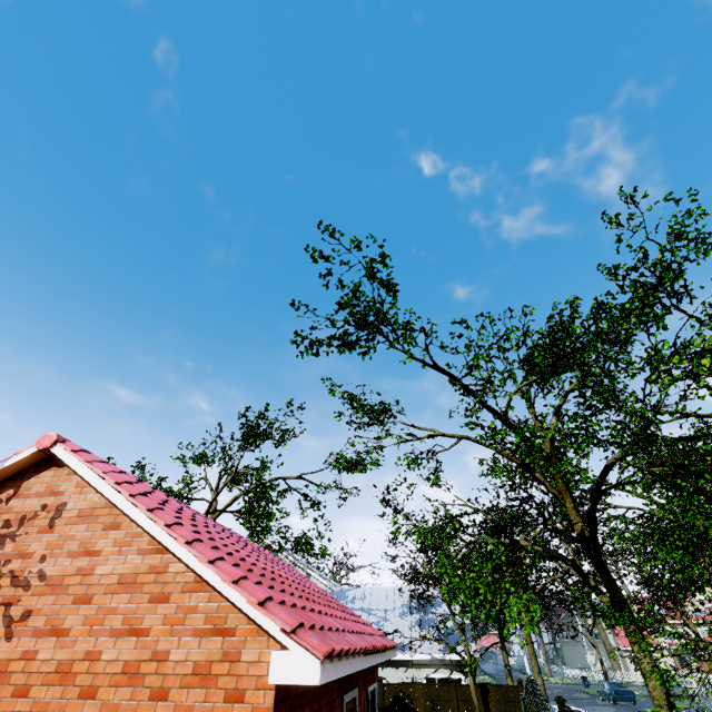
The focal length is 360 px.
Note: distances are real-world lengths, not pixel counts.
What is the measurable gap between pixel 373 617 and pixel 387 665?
254 cm

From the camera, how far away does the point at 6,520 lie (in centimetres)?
633

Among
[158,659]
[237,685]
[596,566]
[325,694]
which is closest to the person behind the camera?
[237,685]

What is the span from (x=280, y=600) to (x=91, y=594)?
2.84m

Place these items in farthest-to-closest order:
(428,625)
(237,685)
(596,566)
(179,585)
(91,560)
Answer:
(428,625) > (596,566) > (91,560) > (179,585) > (237,685)

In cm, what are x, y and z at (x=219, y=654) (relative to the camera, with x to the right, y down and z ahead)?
(-176, 385, 459)

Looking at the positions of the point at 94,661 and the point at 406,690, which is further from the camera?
the point at 406,690

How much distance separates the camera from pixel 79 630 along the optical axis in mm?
5043

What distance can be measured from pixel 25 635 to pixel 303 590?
16.9ft

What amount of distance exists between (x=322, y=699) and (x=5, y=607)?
516cm

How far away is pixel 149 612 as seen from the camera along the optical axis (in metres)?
5.03

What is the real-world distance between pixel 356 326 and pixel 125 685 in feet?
29.9

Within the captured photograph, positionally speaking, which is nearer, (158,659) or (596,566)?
(158,659)

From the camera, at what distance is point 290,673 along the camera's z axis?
412cm

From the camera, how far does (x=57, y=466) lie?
22.5 ft

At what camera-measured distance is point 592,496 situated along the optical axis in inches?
435

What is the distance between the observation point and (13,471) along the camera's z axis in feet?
22.4

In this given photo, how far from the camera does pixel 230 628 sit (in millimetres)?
4750

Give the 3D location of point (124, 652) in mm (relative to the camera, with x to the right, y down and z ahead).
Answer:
(-3120, 3988, 4789)

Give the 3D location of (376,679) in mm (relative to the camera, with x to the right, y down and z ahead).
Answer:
(658, 10333, 11383)

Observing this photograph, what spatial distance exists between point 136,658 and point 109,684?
0.37 metres

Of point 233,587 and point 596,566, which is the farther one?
point 596,566

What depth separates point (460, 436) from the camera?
48.6 feet
